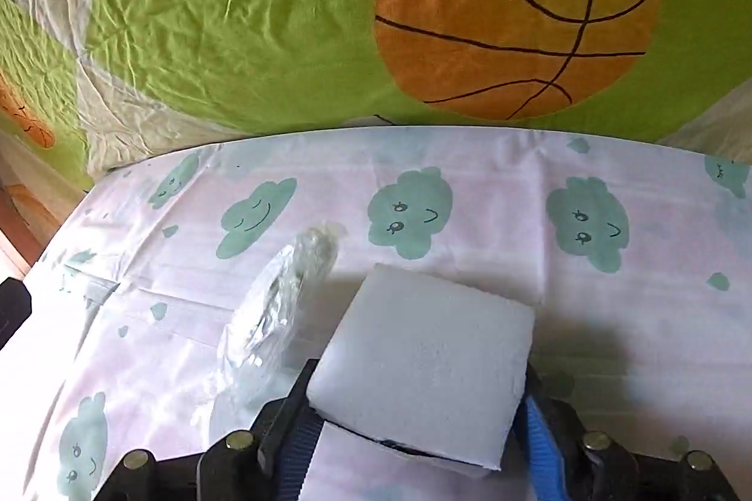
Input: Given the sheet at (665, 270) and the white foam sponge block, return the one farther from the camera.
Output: sheet
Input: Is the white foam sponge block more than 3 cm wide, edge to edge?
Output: yes
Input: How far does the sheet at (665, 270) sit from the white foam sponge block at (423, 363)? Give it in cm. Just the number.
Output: 12.6
